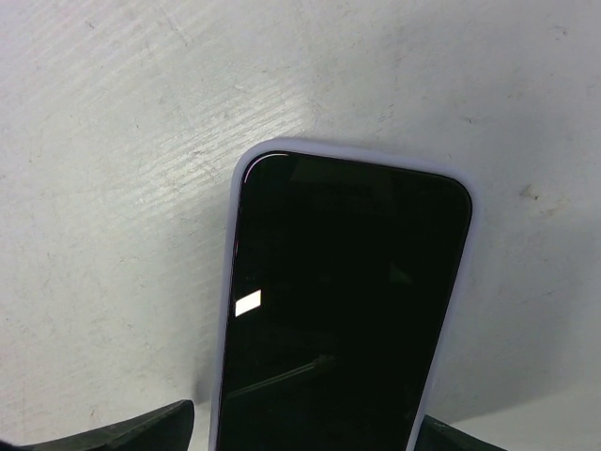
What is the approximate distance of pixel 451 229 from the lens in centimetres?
11.1

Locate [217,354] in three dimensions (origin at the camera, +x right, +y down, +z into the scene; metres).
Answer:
(-0.029, 0.047, 0.134)

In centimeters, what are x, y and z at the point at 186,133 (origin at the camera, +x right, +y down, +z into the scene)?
(-3.3, -2.6, 10.7)

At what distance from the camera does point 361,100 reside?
0.326 feet

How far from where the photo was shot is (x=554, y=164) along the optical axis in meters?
0.104

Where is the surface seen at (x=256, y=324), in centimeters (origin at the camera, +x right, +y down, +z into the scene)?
(-1.4, 3.4, 12.5)

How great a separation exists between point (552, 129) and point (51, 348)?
198 millimetres

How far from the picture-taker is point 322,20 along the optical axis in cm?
9.1

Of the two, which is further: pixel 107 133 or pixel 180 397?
pixel 180 397

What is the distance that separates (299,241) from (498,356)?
9.1 cm

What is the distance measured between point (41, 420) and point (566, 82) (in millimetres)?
251

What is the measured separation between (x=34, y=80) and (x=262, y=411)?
0.417 ft

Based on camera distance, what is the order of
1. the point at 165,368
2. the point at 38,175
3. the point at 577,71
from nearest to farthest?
the point at 577,71, the point at 38,175, the point at 165,368

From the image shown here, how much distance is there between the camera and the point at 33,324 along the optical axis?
14.9 cm

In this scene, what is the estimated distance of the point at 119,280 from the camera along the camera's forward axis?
5.30 inches

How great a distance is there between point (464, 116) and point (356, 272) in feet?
0.181

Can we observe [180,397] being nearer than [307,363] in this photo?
No

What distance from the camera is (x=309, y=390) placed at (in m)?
0.128

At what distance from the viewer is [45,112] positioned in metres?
0.107

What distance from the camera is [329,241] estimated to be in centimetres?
11.7

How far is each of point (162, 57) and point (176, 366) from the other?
120mm

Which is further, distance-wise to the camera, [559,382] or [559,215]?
[559,382]

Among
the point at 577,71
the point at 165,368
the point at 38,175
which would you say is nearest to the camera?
the point at 577,71
